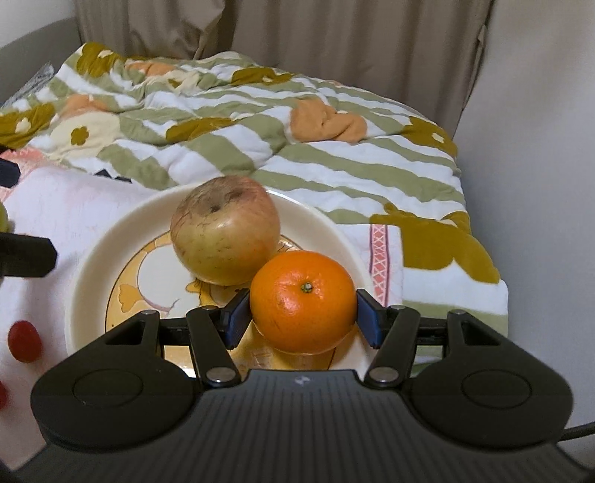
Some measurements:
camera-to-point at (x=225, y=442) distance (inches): 1.4
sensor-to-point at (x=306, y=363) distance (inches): 6.1
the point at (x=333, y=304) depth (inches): 4.6
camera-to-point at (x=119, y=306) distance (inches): 6.3
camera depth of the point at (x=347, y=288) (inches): 4.9
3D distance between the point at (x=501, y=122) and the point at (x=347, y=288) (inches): 35.0
